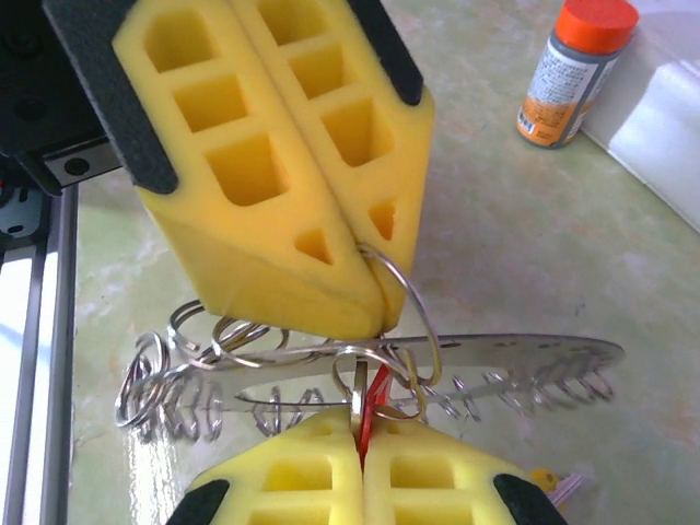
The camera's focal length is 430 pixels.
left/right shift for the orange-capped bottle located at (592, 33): 163 millimeters right
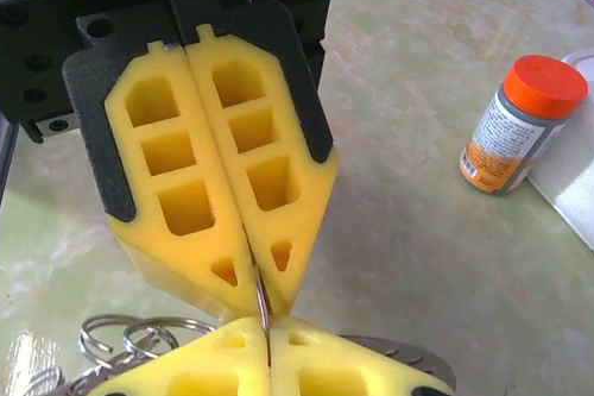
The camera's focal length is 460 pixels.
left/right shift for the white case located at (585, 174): 243 millimeters right
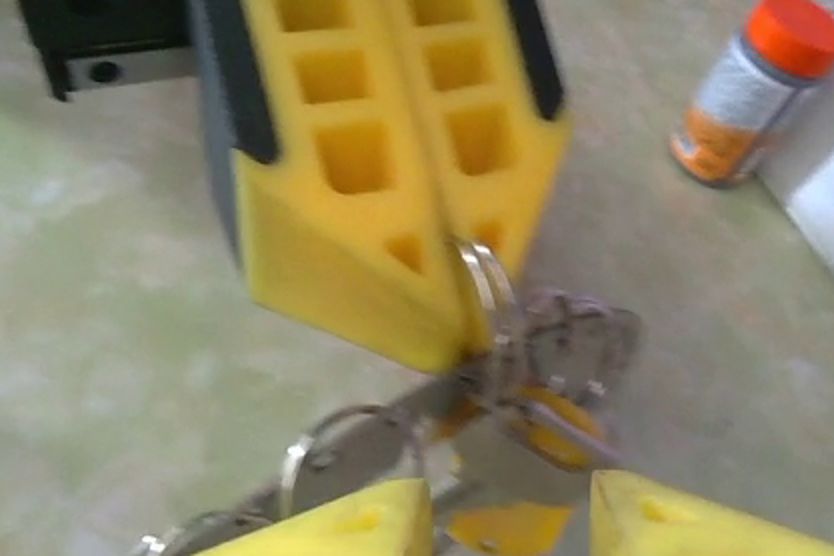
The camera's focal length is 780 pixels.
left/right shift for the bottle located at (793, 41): 147 millimeters right
